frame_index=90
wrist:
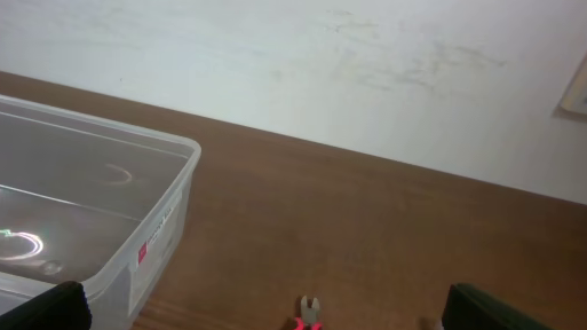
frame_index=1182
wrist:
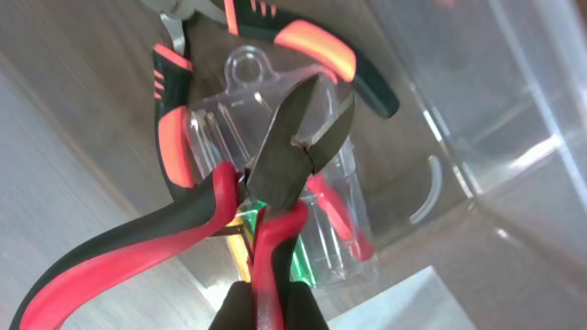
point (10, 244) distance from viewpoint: 8.0 inches.
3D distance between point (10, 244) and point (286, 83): 7.3 inches.
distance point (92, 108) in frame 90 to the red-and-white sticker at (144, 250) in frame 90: 17.0 inches.
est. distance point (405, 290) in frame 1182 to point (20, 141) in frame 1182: 8.5 inches.
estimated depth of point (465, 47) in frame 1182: 7.3 inches.
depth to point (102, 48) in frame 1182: 6.9 inches.
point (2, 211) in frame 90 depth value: 13.2 inches.
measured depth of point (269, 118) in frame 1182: 7.3 inches.
